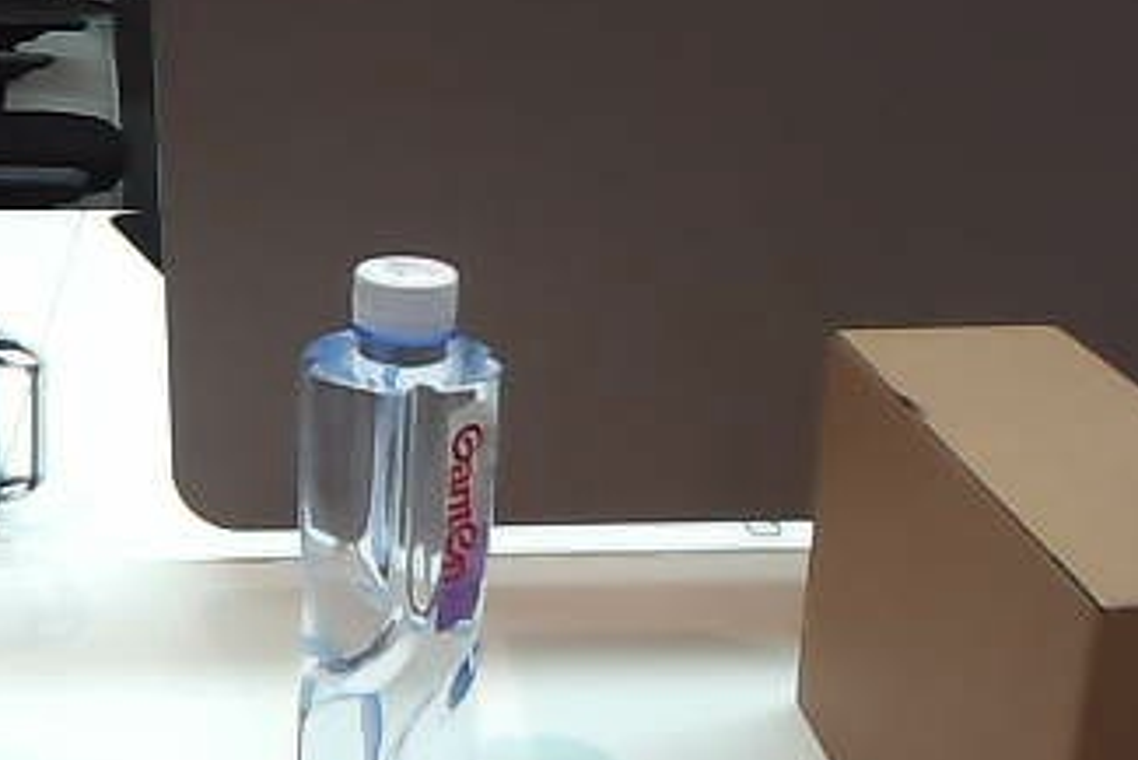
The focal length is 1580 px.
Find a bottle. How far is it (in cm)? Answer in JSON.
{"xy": [393, 390], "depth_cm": 47.5}
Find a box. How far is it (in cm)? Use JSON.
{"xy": [1094, 688], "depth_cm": 43.5}
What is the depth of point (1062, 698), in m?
0.45
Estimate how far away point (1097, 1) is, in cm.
72.8
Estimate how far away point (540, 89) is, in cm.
72.2
